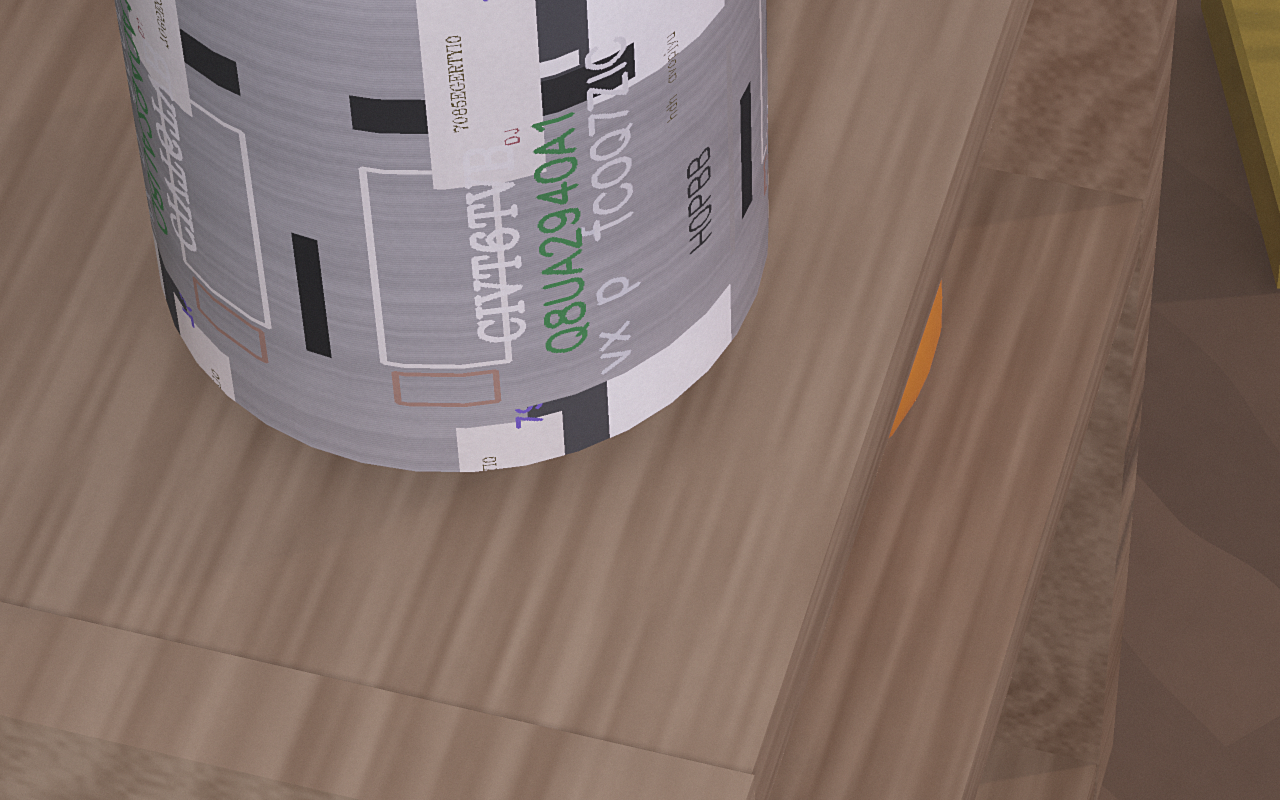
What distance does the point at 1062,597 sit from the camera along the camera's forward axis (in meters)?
1.064

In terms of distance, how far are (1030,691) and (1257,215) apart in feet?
0.615

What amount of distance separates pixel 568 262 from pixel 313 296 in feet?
0.112

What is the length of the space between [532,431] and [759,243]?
4.4 cm

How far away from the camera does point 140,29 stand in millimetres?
622

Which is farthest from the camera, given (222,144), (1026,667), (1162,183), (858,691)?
(1162,183)

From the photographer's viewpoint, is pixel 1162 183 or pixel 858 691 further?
pixel 1162 183

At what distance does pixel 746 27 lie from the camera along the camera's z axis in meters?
0.632

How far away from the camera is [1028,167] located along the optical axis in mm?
957

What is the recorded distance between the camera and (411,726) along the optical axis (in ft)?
2.105

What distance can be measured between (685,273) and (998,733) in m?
0.477

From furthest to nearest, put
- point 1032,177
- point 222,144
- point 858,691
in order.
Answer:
point 1032,177 > point 858,691 > point 222,144

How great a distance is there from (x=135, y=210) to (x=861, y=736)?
228mm

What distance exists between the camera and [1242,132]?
1236 millimetres

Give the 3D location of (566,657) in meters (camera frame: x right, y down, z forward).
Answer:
(-0.010, 0.034, 0.648)

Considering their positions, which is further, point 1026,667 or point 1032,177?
point 1026,667

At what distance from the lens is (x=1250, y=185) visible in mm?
1234

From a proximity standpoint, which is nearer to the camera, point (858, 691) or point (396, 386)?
point (396, 386)

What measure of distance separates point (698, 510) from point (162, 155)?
8.8cm

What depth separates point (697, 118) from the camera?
628 millimetres

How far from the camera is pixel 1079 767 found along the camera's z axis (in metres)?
1.109

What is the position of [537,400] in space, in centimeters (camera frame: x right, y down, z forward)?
(-1.4, 0.0, 65.1)

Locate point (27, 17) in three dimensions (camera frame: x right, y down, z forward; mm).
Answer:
(-91, -57, 723)
